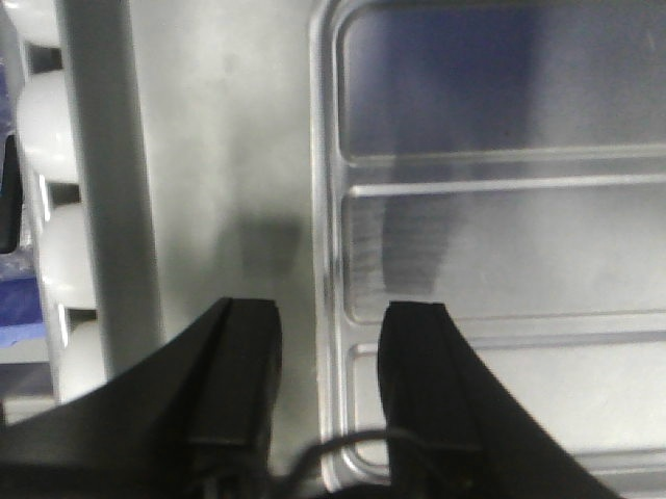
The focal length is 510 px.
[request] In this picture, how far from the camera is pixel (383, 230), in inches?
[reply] I'd say 5 inches.
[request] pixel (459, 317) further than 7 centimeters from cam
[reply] yep
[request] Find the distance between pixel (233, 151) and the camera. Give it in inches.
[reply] Depth: 5 inches.
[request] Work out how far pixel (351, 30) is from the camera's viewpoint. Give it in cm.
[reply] Somewhere near 12 centimeters.
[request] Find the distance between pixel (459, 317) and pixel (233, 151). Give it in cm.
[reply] The distance is about 7 centimeters.
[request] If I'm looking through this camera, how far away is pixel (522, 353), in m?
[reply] About 0.14 meters.
